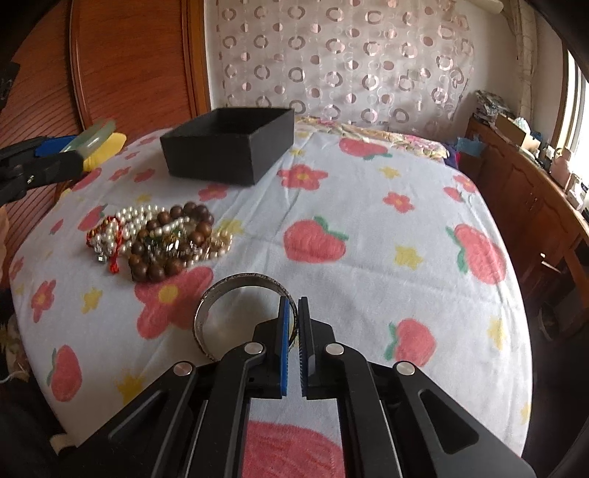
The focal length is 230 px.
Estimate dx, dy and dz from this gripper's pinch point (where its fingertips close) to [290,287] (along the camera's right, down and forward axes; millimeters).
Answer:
(-3, -10, 18)

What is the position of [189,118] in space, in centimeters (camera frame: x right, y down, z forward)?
(-61.9, -77.0, 108.5)

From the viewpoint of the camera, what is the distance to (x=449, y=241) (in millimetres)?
178

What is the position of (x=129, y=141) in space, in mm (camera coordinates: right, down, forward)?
(-744, -483, 745)

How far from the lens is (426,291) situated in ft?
0.47

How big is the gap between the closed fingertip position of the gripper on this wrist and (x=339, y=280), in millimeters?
40

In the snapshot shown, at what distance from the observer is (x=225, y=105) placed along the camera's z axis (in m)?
1.89

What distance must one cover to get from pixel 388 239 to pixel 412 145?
44.88 inches

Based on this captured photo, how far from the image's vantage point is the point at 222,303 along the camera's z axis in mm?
138

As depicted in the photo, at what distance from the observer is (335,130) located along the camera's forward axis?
110.1 centimetres

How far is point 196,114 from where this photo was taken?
1119 mm

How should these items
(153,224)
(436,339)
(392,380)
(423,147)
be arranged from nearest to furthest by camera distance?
(392,380) → (436,339) → (153,224) → (423,147)

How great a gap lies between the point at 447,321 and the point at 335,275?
0.09m

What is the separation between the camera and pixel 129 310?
0.13 metres

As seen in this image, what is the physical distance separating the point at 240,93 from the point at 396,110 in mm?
1451

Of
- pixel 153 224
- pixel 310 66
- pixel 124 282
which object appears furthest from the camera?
pixel 310 66

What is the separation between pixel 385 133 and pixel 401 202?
3.791ft

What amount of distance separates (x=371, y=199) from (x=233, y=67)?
88.19 inches

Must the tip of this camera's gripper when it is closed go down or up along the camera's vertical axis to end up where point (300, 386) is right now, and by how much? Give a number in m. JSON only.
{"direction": "down", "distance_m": 0.037}

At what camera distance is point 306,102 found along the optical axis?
1.74 m

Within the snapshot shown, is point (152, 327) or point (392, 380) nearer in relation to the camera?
point (392, 380)

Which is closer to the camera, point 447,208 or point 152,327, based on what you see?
point 152,327

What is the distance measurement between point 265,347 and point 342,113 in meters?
2.11

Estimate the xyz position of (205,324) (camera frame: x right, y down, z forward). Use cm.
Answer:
(-5.5, 4.7, 12.7)

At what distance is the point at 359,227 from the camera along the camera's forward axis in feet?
0.62

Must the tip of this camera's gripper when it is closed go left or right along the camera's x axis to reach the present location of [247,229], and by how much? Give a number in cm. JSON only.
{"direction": "left", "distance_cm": 3.9}

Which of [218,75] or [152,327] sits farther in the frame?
[218,75]
